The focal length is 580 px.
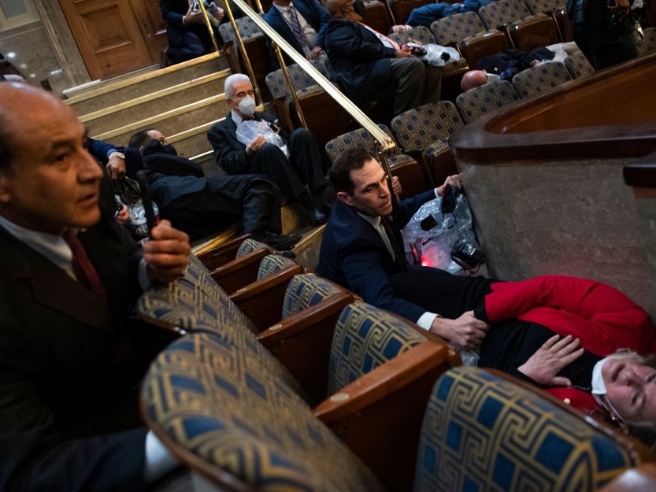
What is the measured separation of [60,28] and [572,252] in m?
4.17

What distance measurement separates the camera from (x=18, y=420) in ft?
1.92

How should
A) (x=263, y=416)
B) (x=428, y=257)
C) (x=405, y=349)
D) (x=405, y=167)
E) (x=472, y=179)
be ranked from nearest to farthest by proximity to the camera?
(x=263, y=416) → (x=405, y=349) → (x=472, y=179) → (x=428, y=257) → (x=405, y=167)

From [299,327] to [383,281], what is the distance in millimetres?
432

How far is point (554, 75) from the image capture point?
2942 mm

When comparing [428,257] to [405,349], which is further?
[428,257]

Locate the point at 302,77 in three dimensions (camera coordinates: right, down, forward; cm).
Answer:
(-14, -89, 308)

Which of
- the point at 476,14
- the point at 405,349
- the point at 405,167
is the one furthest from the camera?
the point at 476,14

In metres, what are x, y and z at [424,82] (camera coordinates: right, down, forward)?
(0.48, -0.81, 2.85)

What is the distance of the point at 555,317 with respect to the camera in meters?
1.05

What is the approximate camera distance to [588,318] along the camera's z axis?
3.48ft

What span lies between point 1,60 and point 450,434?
365 centimetres

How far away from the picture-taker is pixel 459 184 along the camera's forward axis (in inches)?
59.5

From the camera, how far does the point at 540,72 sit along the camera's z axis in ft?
9.47

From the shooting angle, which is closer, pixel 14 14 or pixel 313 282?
pixel 313 282

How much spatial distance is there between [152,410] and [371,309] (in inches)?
17.6

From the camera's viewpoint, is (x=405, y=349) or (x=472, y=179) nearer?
(x=405, y=349)

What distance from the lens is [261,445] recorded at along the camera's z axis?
38cm

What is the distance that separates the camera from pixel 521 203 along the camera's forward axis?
1.16 m

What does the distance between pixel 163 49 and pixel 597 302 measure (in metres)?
3.65

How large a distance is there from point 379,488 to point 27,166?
524mm

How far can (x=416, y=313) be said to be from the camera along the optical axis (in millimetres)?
1204

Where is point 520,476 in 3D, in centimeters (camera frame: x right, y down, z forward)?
(18, 21, 52)
